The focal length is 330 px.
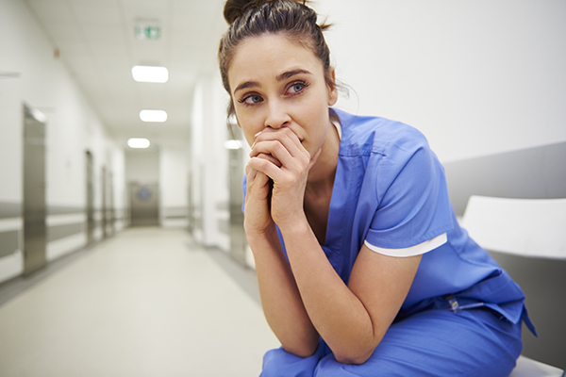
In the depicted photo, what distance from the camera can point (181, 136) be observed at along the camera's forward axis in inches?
529

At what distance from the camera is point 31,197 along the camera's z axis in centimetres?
455

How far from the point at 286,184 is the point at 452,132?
4.01 ft

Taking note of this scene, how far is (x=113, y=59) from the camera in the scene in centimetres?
632

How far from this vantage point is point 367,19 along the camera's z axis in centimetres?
218

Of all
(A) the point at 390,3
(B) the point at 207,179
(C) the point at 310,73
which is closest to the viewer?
(C) the point at 310,73

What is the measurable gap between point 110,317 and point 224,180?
4.01 m

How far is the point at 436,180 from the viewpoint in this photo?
0.85m

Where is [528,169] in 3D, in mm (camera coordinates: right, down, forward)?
(932, -73, 1270)

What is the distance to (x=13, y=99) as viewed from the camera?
4.01 m

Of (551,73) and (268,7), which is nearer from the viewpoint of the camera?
(268,7)

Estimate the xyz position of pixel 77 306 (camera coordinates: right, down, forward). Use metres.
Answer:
(-1.80, 1.04, 2.94)

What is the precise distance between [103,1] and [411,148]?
5.13m

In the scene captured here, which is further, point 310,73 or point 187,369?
point 187,369

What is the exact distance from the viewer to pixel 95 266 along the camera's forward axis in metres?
5.10

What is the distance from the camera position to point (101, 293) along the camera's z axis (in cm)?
340

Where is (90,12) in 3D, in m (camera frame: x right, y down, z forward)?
(-2.70, -2.46, 4.68)

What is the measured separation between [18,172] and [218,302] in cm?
318

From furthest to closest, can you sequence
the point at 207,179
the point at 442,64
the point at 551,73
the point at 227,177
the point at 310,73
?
the point at 207,179
the point at 227,177
the point at 442,64
the point at 551,73
the point at 310,73

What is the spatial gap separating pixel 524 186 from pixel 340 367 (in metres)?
1.02

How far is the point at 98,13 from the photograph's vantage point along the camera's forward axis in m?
4.71

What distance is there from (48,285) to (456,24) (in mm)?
4596

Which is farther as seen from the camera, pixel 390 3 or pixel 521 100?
pixel 390 3
